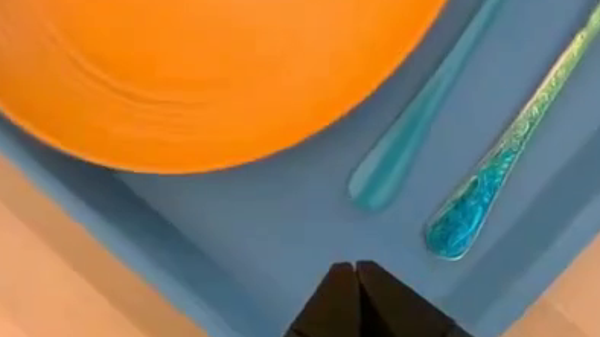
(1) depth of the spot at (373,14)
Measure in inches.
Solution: about 8.4 in
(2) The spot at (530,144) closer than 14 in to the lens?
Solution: yep
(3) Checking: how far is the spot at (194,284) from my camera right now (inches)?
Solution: about 9.1 in
